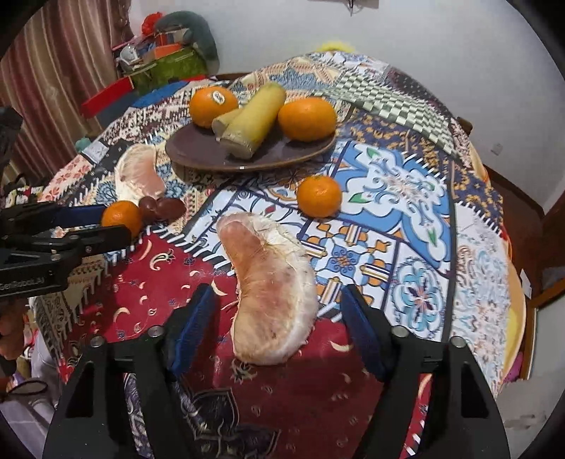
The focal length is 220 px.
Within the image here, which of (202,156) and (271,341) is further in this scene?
(202,156)

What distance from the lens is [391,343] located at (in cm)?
6.7

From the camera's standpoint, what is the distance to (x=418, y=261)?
136mm

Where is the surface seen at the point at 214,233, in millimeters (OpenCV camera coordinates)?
(-45, 0, 157)

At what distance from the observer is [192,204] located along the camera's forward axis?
0.596 feet

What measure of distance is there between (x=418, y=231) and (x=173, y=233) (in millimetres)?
197

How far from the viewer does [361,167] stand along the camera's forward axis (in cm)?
19.1

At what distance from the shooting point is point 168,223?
0.169 m

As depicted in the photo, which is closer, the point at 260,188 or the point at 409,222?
the point at 409,222

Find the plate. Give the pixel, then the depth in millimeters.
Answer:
(212, 152), 220 millimeters

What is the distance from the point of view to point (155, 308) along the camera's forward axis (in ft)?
0.384

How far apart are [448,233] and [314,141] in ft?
0.541

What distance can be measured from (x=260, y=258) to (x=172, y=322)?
6.1 cm

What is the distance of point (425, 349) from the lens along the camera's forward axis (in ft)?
0.200

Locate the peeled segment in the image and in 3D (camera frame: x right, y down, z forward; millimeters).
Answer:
[272,290], at (-2, 29, 110)

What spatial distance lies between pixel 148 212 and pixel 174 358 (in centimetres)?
13.9

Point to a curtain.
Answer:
(53, 88)

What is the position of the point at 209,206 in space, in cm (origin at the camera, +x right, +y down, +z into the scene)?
(-5.5, -2.3, 17.4)

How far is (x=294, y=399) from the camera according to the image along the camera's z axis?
8.5cm

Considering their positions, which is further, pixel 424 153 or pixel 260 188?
pixel 424 153
